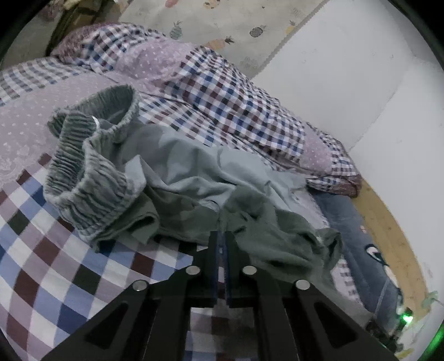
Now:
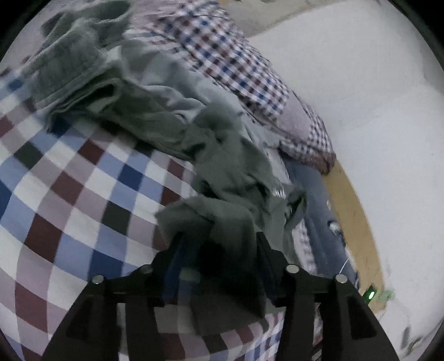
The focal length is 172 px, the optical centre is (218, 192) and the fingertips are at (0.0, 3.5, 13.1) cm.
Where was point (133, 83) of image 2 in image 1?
[161, 187]
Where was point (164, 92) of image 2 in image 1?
[193, 182]
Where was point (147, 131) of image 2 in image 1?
[187, 231]
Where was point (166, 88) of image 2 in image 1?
[194, 178]
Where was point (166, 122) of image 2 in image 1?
[202, 217]
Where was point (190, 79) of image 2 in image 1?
[213, 162]
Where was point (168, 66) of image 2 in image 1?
[190, 154]
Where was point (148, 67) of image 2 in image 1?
[170, 158]
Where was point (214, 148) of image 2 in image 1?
[252, 227]
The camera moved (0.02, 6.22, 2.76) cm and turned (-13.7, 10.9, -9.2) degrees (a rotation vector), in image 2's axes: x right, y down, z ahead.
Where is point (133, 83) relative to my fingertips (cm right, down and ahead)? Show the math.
Same point in image 1: (161, 187)
Lens distortion: too large to triangulate
Depth ≈ 15.2 cm
Right of the camera ≈ -10.1 cm
Down from the camera ≈ -12.8 cm
From the fingertips = (right, down, depth) − fingertips = (-10.1, -12.8, 15.2) − (0.0, 3.5, 13.1) = (-10.1, -16.3, 2.1) cm
Between the fingers? no
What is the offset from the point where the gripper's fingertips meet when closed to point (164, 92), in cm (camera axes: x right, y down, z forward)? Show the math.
Same point in image 1: (193, 182)
Lens distortion: too large to triangulate
Depth ≈ 20.7 cm
Right of the camera ≈ -7.8 cm
Down from the camera ≈ -14.5 cm
From the fingertips = (right, down, depth) − fingertips = (-7.8, -14.5, 20.7) − (0.0, 3.5, 13.1) = (-7.8, -18.0, 7.6) cm
Between the fingers? no
